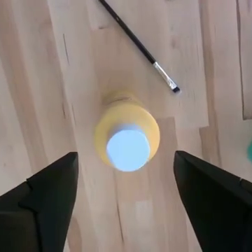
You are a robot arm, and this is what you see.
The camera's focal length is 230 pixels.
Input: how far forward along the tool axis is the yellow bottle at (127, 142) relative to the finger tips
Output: 2.7 centimeters
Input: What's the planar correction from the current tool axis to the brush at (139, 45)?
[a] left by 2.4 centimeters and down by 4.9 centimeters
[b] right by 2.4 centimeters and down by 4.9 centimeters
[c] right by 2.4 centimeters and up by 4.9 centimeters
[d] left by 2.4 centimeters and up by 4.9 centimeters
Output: [c]
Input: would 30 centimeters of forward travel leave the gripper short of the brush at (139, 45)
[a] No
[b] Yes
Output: [a]
